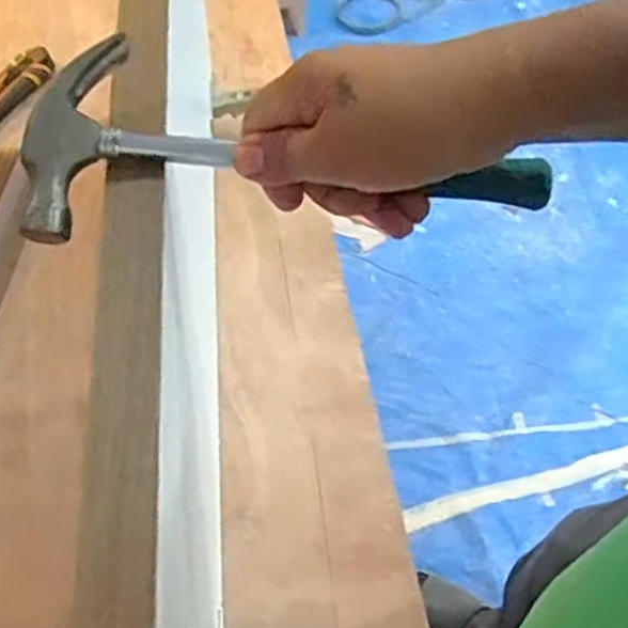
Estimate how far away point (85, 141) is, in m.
0.347
